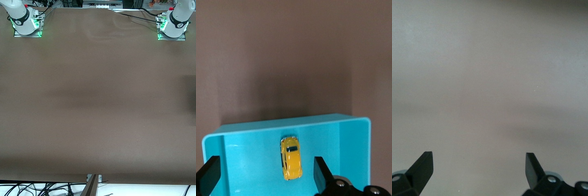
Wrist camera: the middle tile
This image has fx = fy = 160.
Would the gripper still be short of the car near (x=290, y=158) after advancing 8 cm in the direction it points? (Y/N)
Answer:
Y
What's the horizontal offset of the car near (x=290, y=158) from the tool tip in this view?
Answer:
right: 4 cm
